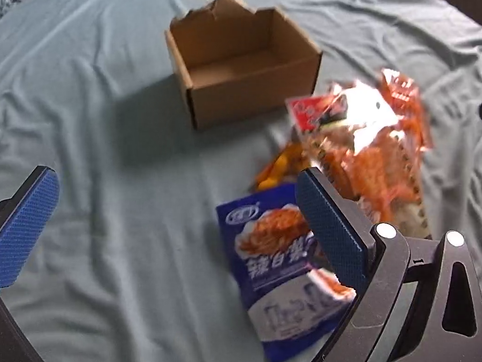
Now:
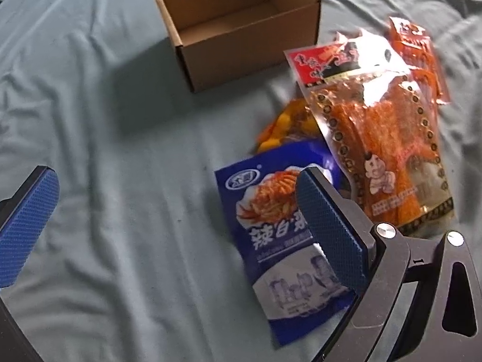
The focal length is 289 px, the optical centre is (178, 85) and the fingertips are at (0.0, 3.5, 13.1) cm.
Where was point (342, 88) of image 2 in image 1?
[335, 135]
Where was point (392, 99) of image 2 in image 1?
[380, 147]
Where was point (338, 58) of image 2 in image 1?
[333, 108]
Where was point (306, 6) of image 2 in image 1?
[308, 58]
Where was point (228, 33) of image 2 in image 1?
[235, 79]
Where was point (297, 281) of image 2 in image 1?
[290, 306]
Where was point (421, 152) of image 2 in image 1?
[404, 194]
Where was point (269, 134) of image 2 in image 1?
[267, 175]
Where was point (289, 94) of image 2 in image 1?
[287, 139]
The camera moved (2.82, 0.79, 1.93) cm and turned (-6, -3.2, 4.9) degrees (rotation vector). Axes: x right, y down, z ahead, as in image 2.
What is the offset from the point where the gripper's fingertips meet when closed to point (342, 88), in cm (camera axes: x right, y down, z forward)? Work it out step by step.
In image 1: (335, 135)
Lens distortion: too large to triangulate
Depth ≈ 25.0 cm
Right of the camera ≈ 16.0 cm
Down from the camera ≈ 0.3 cm
From the fingertips = (right, down, depth) - fingertips = (16.0, 0.3, 25.0) - (0.0, 3.5, 13.1) = (16.0, -3.2, 11.9) cm
Would closing now pinch that exact spot? no
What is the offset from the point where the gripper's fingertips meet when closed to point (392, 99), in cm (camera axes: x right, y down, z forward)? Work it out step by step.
In image 1: (380, 147)
Lens distortion: too large to triangulate
Depth ≈ 22.9 cm
Right of the camera ≈ 21.3 cm
Down from the camera ≈ 1.5 cm
From the fingertips = (right, down, depth) - fingertips = (21.3, 1.5, 22.9) - (0.0, 3.5, 13.1) = (21.3, -2.0, 9.8) cm
Would closing now pinch that exact spot? no
